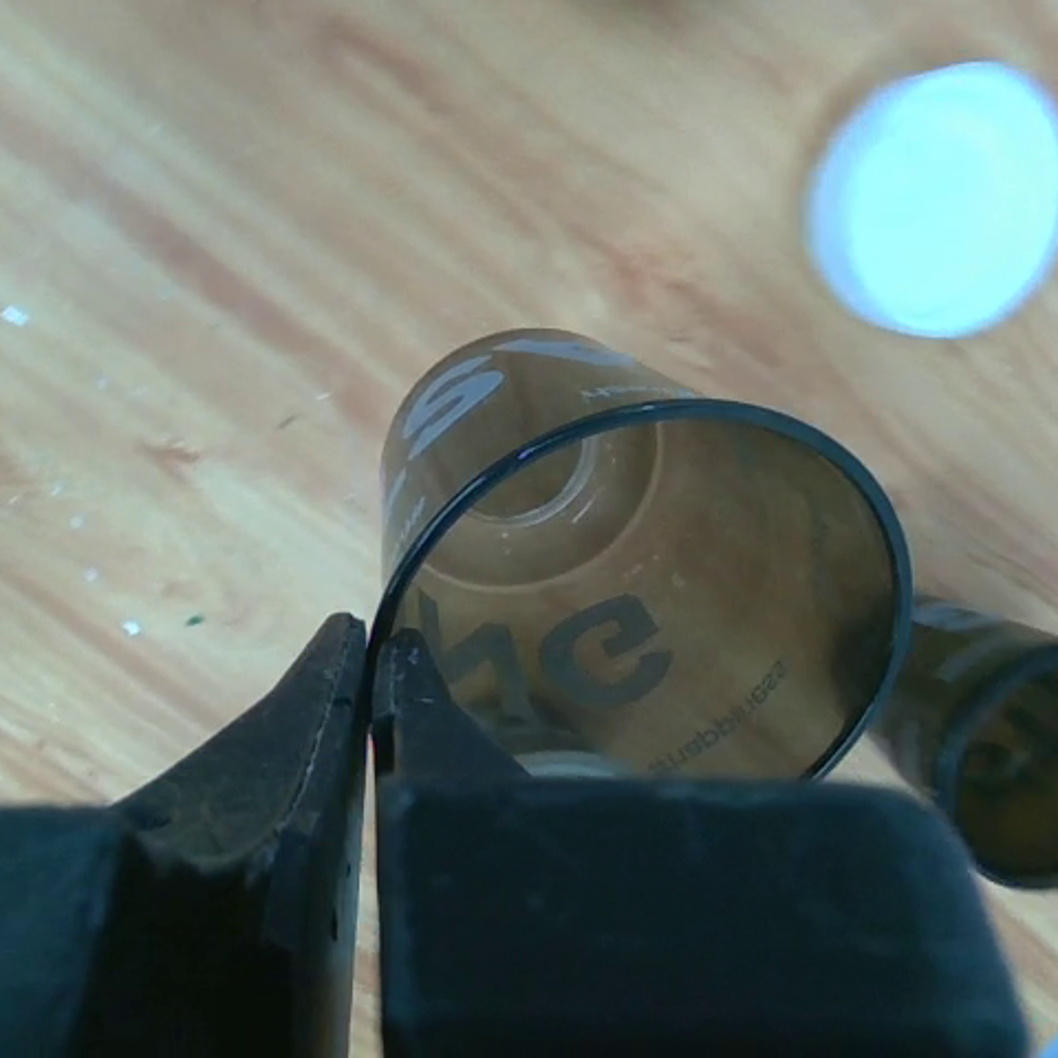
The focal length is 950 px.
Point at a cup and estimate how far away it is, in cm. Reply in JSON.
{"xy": [1034, 726], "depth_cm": 36.6}
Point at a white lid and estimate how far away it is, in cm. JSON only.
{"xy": [944, 181], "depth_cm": 33.5}
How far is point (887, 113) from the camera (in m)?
0.320
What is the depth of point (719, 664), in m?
0.176
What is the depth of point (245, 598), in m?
0.377
